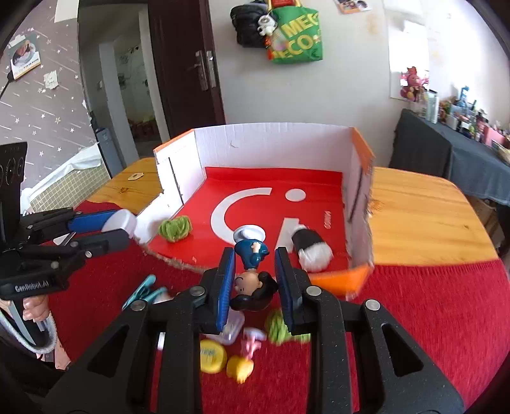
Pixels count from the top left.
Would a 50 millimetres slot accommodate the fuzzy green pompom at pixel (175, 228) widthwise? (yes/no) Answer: Yes.
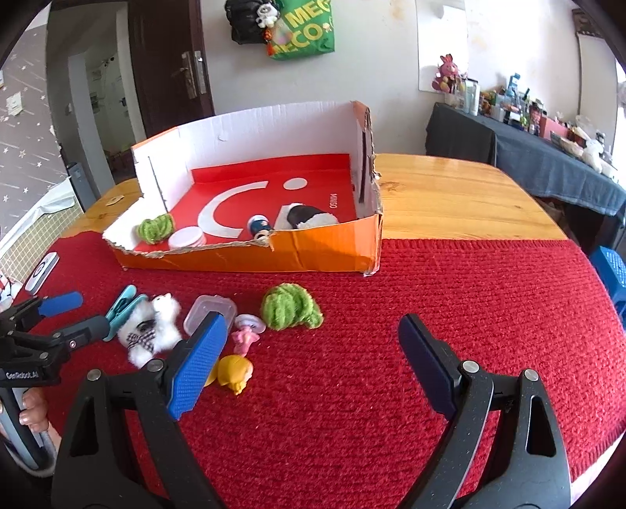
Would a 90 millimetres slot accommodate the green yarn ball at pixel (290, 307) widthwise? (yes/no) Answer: Yes.
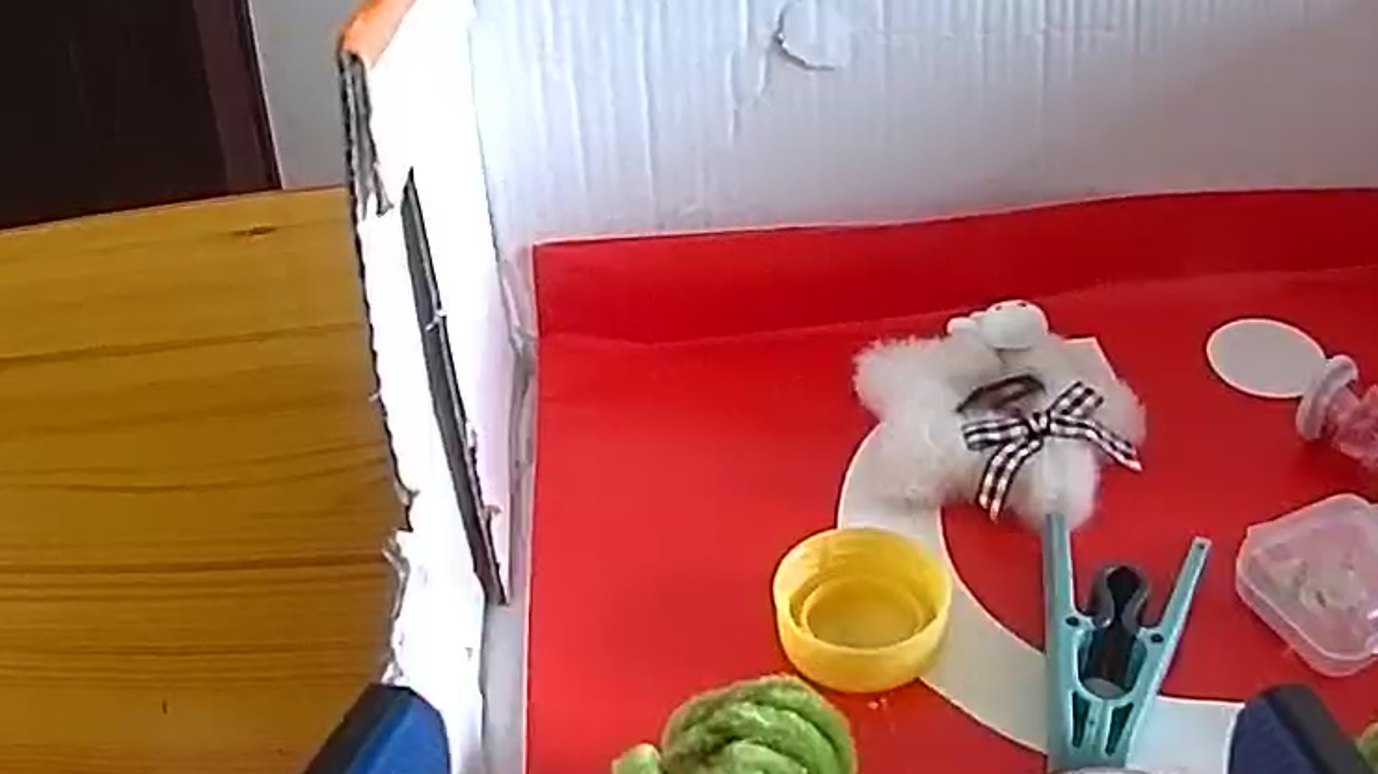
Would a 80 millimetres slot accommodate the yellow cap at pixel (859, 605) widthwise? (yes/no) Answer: Yes.
